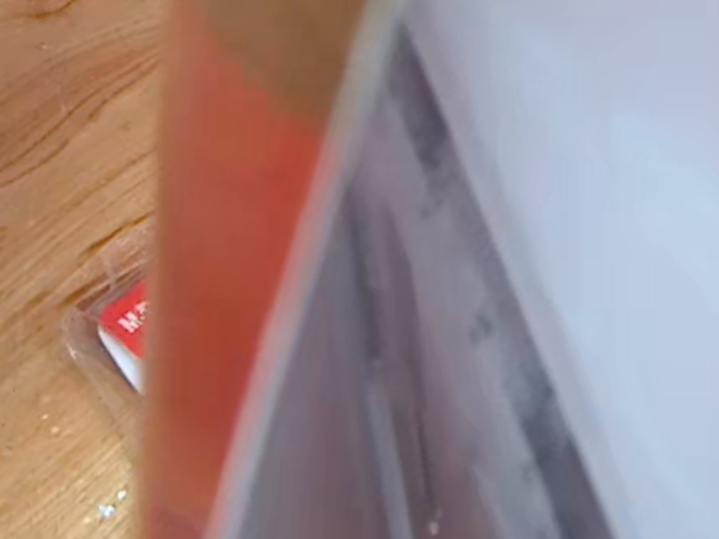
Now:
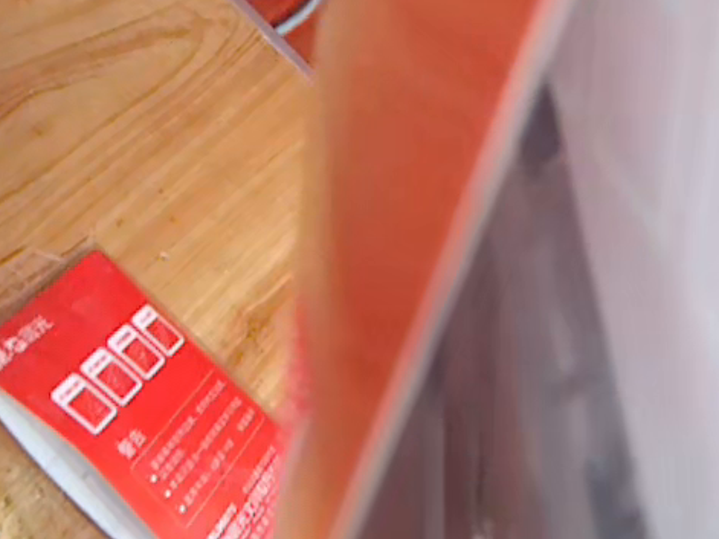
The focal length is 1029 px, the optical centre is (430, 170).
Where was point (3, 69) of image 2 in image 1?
[141, 30]
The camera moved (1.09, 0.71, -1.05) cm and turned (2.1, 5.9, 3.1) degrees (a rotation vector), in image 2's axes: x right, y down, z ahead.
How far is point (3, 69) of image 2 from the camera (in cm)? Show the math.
Same point in image 1: (141, 30)
Lens distortion: small, but non-square pixels can throw off triangulation
Depth: about 41.3 cm
